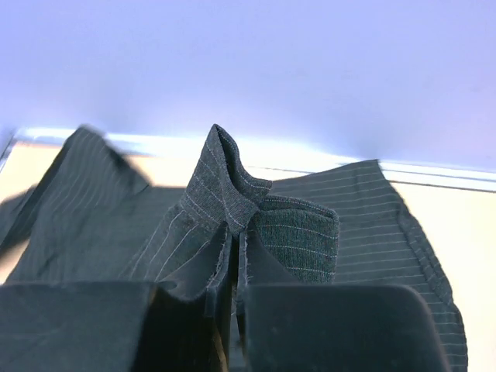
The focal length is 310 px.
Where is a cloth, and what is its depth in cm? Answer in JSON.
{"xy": [94, 220], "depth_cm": 49.2}
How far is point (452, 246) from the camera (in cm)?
41.5
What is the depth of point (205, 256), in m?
0.098
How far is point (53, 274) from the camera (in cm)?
46.7
